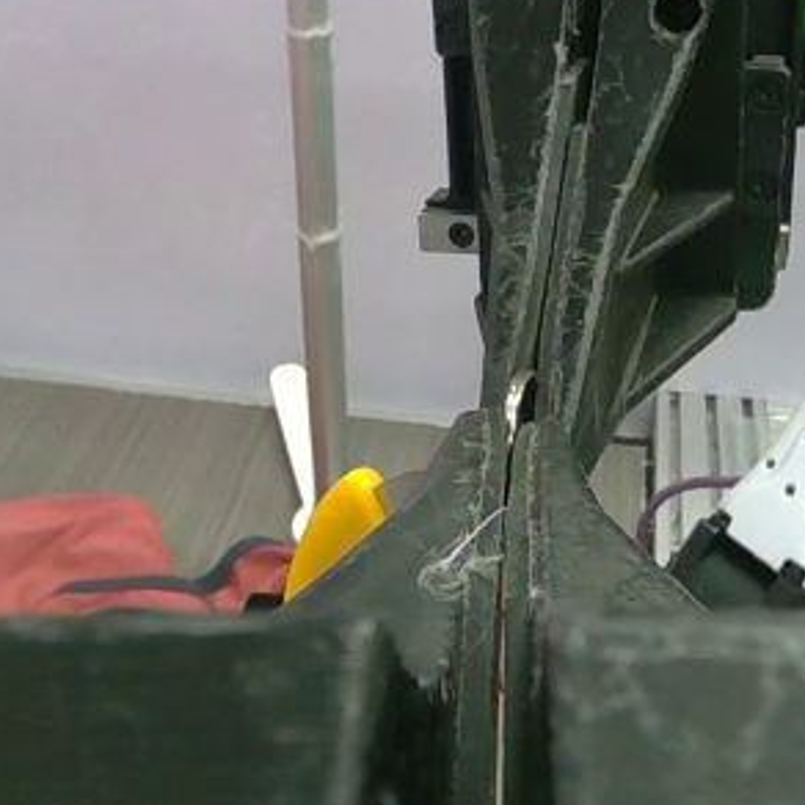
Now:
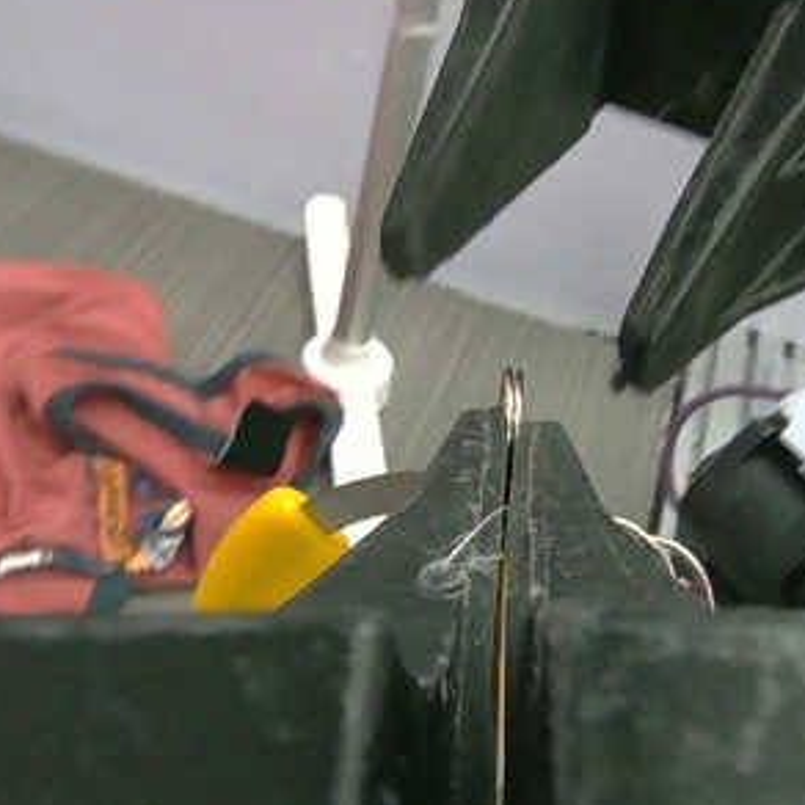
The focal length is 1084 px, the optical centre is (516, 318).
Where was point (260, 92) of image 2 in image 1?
[205, 281]
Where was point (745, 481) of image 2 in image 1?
[705, 578]
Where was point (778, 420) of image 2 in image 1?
[722, 517]
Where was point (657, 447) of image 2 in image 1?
[638, 536]
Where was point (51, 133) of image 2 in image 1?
[22, 356]
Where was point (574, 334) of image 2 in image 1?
hidden
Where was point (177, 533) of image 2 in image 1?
hidden
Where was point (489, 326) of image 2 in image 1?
hidden
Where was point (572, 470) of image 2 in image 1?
on the gripper
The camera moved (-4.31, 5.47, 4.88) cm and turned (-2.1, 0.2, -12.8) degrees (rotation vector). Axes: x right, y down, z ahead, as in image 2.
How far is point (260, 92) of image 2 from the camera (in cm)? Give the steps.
Same point in image 1: (205, 281)
Lens distortion: small
Without the rotation = (205, 281) rotated by (2.1, -0.2, 12.8) degrees = (220, 173)
Disparity in y = 173 − 92 = 81 px
Pixels from centre = 173 − 318 = -145 px
Depth = (focal length × move down − pixels from centre × move ahead) ÷ disparity = (1084 × 5.47 − (-145) × 4.88) ÷ 81 = (5929.48 − (-707.6)) ÷ 81 = 6637.08 ÷ 81 = 81.9 cm
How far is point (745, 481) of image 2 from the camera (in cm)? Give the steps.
Same point in image 1: (705, 578)
Lens distortion: small
Without the rotation = (705, 578) rotated by (2.1, -0.2, 12.8) degrees = (642, 571)
Disparity in x = 642 − 745 = -103 px
Pixels from centre = 642 − 516 = 126 px
Depth = (focal length × move right − pixels from centre × move ahead) ÷ disparity = (1084 × (-4.31) − 126 × 4.88) ÷ (-103) = (-4672.04 − 614.88) ÷ (-103) = -5286.92 ÷ (-103) = 51.3 cm
